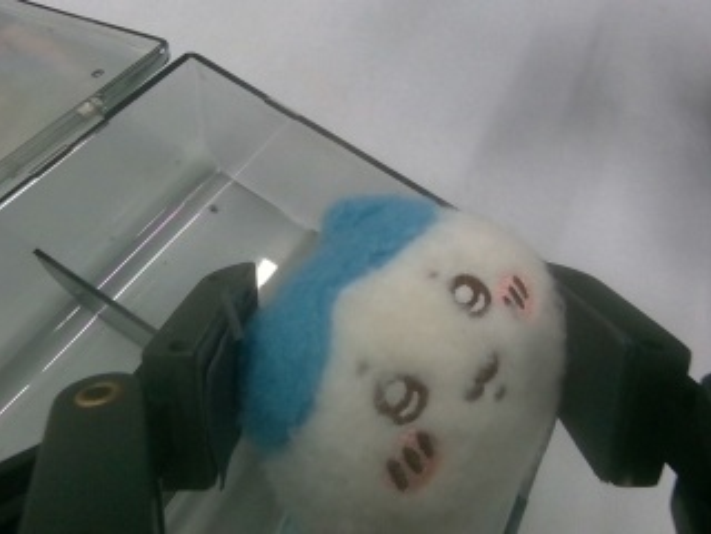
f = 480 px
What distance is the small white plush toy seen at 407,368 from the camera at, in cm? approximately 6.3 centimeters
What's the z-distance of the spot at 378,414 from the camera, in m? approximately 0.062 meters
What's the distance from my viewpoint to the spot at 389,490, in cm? approximately 6.2 centimeters
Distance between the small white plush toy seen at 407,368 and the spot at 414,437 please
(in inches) approximately 0.3 inches
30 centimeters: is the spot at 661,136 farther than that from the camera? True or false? false
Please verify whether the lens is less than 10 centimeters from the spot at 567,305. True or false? true
